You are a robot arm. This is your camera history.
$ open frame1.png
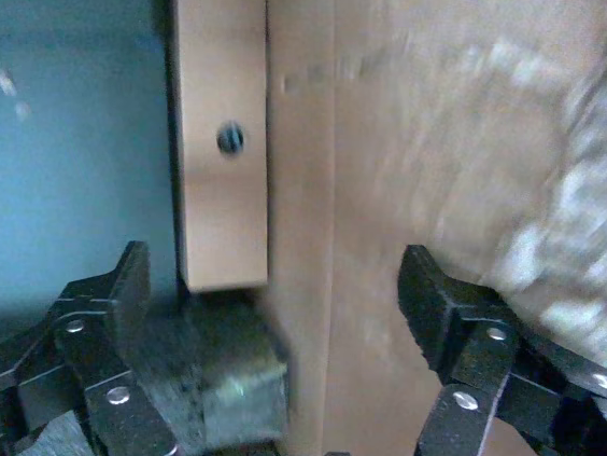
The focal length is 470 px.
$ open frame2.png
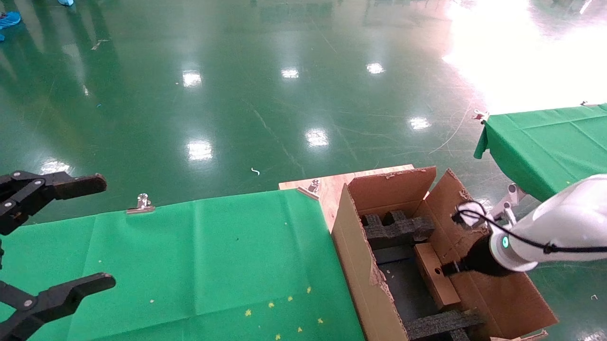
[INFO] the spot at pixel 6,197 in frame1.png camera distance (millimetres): 278
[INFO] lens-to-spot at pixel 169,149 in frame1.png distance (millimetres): 305
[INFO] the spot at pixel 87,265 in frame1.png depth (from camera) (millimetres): 299
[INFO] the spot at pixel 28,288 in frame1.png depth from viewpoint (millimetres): 290
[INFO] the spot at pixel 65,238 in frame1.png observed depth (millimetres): 293
